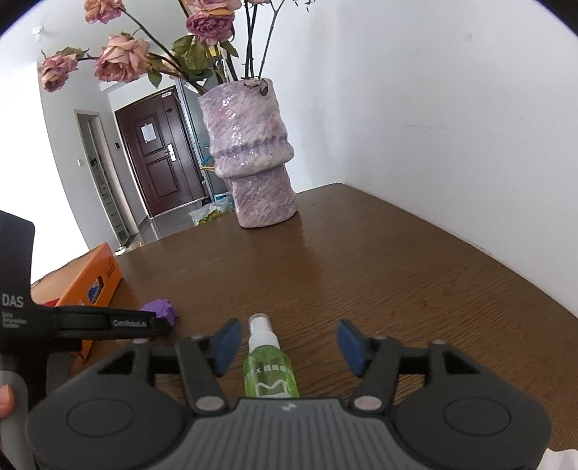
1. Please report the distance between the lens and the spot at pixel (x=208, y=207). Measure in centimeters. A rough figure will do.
Looks like 270cm.
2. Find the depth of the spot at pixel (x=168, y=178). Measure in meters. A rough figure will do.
Approximately 4.24m.
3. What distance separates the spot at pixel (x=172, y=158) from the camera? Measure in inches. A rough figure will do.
It's 162in away.
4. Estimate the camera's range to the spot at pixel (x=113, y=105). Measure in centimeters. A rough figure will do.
333cm, roughly.
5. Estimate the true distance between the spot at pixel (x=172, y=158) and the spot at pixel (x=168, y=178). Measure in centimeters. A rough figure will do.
Straight line: 36cm.
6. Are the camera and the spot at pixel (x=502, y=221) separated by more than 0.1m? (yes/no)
Yes
